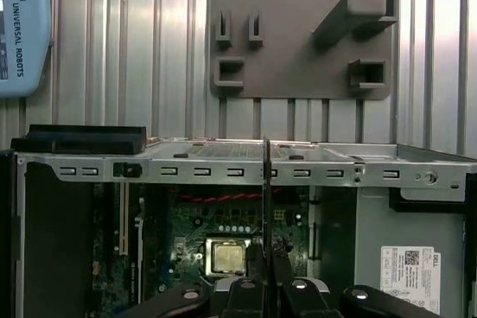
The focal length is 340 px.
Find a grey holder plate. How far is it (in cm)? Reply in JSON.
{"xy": [303, 9], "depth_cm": 38.8}
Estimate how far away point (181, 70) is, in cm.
39.6
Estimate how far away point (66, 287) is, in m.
0.316
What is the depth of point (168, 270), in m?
0.382
